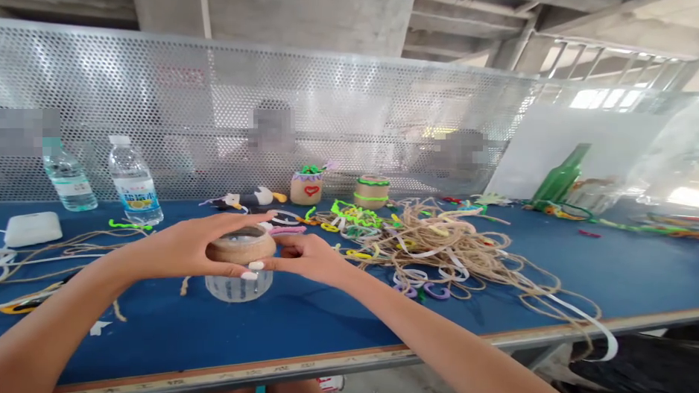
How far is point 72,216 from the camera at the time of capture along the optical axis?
0.436 metres

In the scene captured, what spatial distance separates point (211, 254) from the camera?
22.1 centimetres

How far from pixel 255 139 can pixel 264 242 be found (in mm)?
1202

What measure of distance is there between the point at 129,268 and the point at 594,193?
4.039 ft

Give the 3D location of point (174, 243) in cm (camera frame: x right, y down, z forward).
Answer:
(-15.4, 5.3, 17.8)

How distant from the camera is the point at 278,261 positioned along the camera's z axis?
0.240 m

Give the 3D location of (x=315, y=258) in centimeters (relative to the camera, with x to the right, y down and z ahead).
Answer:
(-3.7, 9.2, 25.4)

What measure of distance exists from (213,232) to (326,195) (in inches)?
25.19

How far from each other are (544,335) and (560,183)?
75.4 centimetres

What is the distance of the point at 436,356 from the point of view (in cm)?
22.7

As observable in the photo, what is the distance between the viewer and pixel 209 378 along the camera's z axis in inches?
6.72

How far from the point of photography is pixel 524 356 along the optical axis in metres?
0.465

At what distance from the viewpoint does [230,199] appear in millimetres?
613

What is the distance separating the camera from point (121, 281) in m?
0.149

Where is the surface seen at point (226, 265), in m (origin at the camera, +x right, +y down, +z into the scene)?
(-0.120, 0.090, 0.206)

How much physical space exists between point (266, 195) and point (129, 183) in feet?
1.084

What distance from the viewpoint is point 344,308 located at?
0.930 ft

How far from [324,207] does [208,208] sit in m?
0.364
